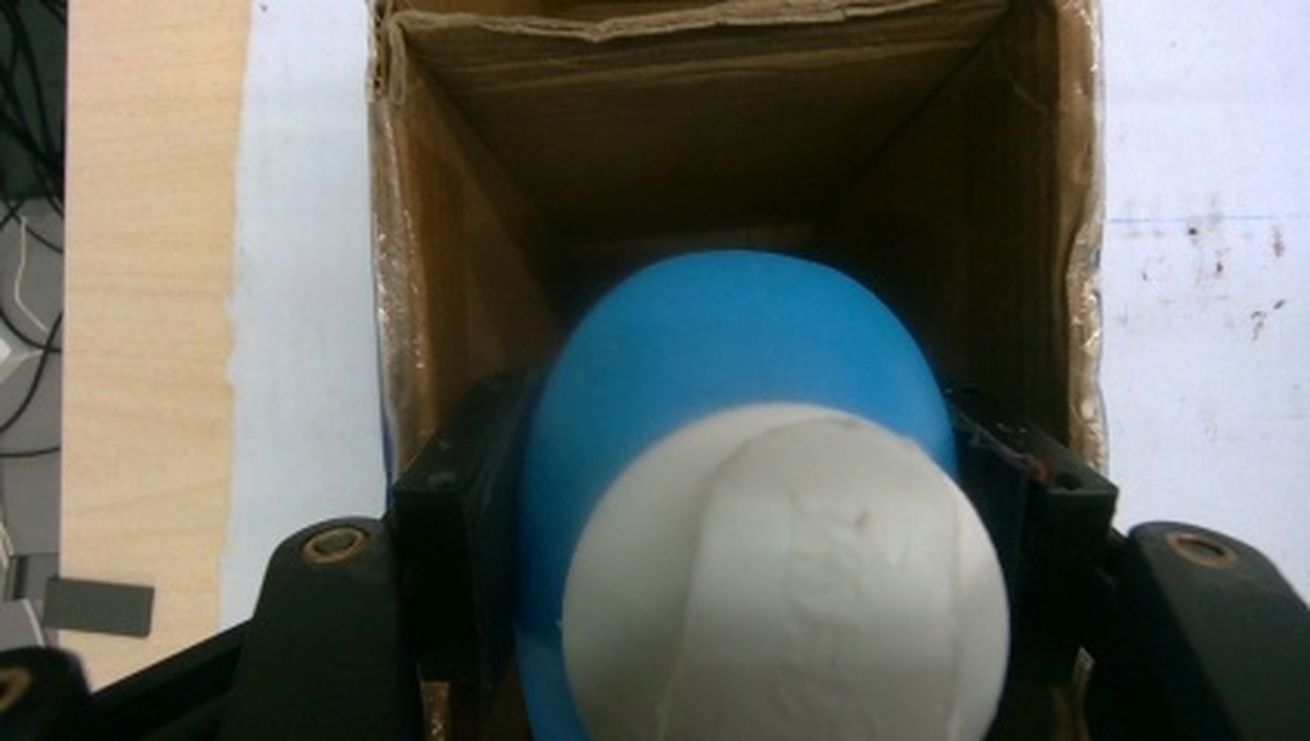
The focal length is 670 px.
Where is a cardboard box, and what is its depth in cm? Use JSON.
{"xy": [613, 134], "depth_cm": 13.8}
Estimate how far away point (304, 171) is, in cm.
26.6
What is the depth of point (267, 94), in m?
0.27
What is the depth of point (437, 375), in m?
0.09
